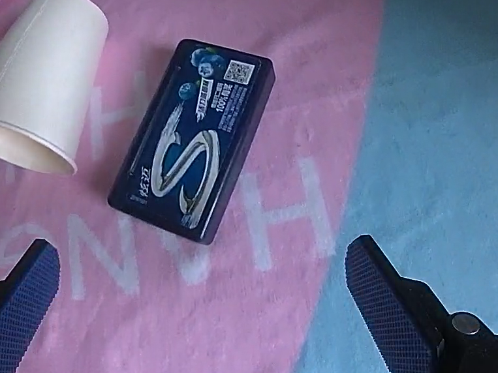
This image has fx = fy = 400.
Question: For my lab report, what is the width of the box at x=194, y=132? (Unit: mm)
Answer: Around 51 millimetres across.

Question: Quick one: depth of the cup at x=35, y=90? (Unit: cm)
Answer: Depth: 17.2 centimetres.

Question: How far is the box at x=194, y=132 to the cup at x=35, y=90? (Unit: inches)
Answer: Best guess: 3.0 inches.

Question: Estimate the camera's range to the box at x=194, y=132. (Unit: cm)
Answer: About 17.9 centimetres from the camera.

